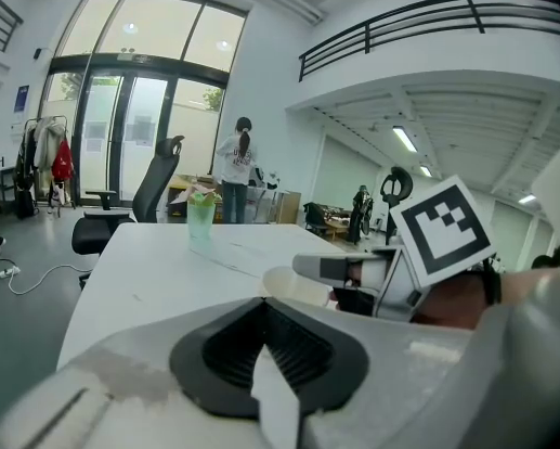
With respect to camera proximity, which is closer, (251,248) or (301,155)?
(251,248)

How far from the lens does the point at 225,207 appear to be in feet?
7.070

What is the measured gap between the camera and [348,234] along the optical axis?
4.094 meters

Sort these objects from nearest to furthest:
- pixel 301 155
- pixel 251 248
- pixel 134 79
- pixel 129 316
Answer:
1. pixel 129 316
2. pixel 251 248
3. pixel 134 79
4. pixel 301 155

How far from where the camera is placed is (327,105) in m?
2.764

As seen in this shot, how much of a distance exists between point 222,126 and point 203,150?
583 millimetres

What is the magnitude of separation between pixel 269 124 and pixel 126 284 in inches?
127.67

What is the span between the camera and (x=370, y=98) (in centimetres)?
206.8

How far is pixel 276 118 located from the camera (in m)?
2.785

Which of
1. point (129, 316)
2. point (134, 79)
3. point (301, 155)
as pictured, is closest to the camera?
point (129, 316)

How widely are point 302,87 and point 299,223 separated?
287.2 centimetres

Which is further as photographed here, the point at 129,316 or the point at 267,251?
the point at 267,251

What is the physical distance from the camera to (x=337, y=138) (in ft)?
12.091

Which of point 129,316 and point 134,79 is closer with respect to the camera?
point 129,316

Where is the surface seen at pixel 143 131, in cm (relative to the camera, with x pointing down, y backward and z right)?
(-156.6, -194.0, -227.3)

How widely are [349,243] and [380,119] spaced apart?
9.182 ft

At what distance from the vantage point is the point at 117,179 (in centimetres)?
195.1

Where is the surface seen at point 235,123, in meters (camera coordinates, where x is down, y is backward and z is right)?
(-1.768, -2.464, -0.738)

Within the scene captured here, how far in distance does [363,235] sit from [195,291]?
5165 millimetres

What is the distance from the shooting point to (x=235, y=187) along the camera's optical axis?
2.053 metres

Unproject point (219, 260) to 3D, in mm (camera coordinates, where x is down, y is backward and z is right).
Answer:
(91, -378, -146)

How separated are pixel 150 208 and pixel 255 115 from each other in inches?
101.45

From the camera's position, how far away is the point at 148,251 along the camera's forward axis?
0.310 m
